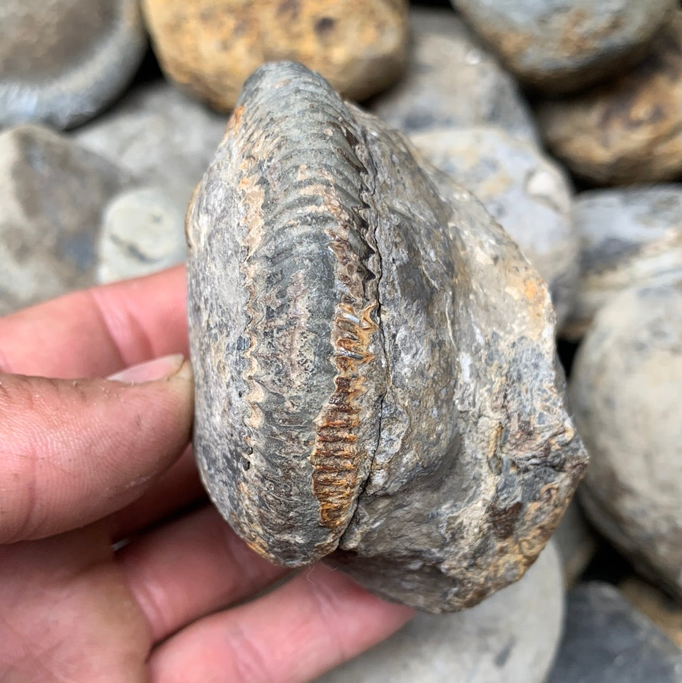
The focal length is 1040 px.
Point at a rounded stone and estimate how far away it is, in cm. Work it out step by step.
Location: (515, 199)
Edges: (458, 129), (577, 277)
Apparent size = √((577 - 458)² + (277 - 129)²) = 190 px
Physical size ≈ 4.6 cm
Depth = focal length × physical size / apparent size = 1040 × 4.6 / 190 = 25.2 cm
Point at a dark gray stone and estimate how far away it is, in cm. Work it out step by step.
Location: (371, 357)
Edges: (252, 78), (473, 603)
Apparent size = √((473 - 252)² + (603 - 78)²) = 570 px
Physical size ≈ 8.9 cm
Depth = focal length × physical size / apparent size = 1040 × 8.9 / 570 = 16.2 cm
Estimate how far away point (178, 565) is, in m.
0.216
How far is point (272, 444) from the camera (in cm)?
15.3
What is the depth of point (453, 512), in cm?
17.3
